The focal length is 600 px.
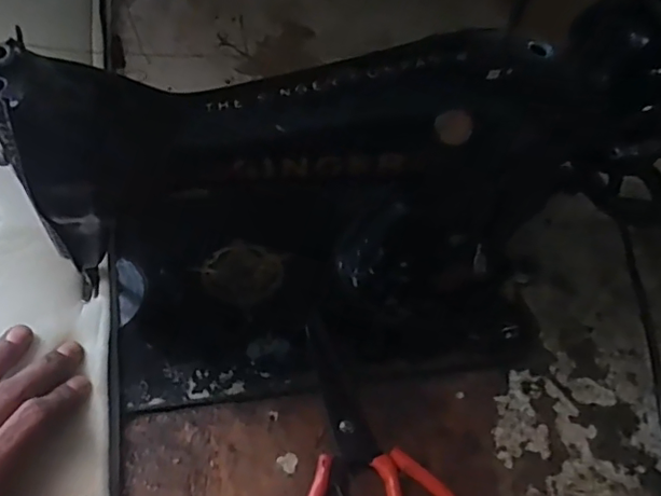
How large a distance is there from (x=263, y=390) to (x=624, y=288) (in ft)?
0.842

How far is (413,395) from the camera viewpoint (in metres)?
0.392

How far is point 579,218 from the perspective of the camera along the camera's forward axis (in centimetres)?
46.8

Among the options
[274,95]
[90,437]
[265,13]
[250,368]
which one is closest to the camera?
[274,95]

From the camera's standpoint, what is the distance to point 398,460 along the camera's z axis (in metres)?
0.364

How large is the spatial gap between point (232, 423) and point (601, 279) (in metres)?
0.275

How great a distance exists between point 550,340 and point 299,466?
7.53 inches

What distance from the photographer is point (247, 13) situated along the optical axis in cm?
56.9

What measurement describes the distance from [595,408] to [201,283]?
27.2 cm

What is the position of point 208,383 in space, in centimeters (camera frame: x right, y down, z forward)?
(-8.0, 8.9, 38.2)

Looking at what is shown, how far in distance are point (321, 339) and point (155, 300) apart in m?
0.119

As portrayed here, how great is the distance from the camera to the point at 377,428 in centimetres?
37.5

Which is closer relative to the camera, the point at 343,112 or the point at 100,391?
the point at 343,112

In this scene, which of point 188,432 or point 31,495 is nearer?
point 31,495

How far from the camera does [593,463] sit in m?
0.381

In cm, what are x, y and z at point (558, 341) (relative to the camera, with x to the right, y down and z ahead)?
(15.1, 6.4, 42.3)

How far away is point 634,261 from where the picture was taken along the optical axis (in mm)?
439

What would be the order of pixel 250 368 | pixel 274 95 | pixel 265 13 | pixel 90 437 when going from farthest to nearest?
pixel 265 13, pixel 250 368, pixel 90 437, pixel 274 95

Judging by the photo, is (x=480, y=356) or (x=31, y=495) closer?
(x=31, y=495)

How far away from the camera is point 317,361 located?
15.45 inches

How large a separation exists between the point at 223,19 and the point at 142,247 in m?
0.258

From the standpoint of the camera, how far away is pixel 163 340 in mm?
394

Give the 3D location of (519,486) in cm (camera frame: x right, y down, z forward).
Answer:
(11.2, 14.4, 37.0)
